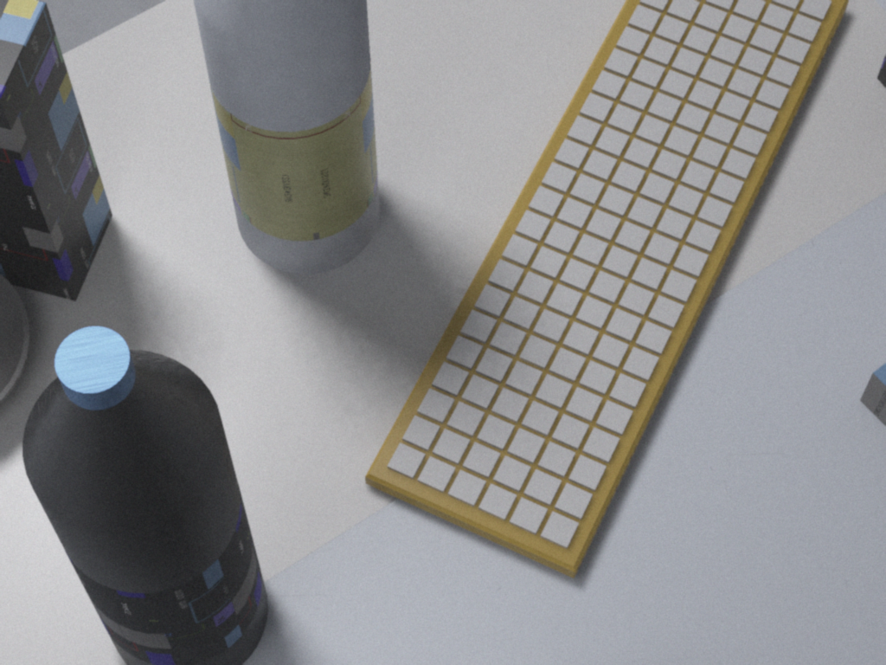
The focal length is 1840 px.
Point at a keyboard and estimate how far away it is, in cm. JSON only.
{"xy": [602, 272], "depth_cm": 109.3}
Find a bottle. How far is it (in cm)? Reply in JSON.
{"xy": [147, 503], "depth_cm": 78.2}
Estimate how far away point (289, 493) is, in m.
1.047
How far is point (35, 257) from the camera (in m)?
1.065
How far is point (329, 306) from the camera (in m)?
1.102
